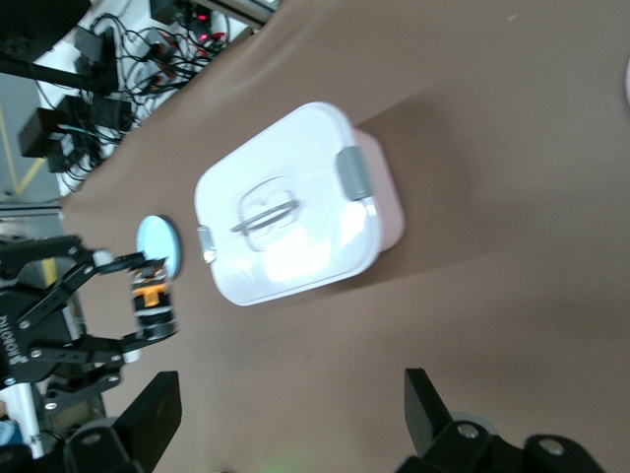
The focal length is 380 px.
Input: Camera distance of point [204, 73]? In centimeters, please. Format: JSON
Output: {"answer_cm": 84.7}
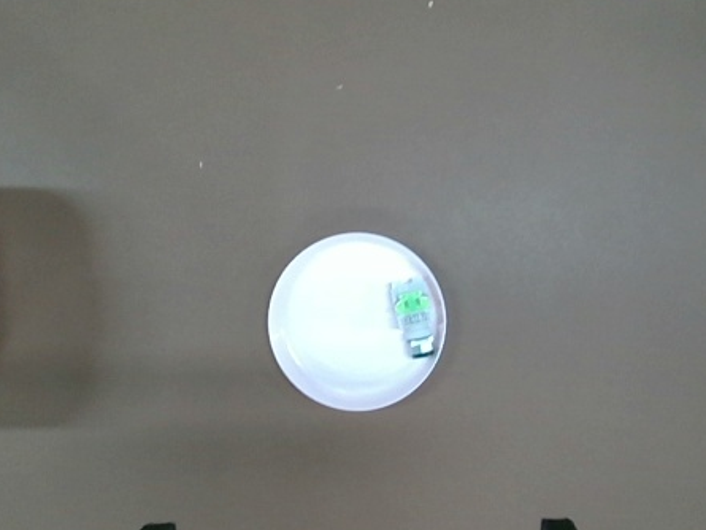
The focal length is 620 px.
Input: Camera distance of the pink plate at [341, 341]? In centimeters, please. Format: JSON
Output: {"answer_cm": 64.7}
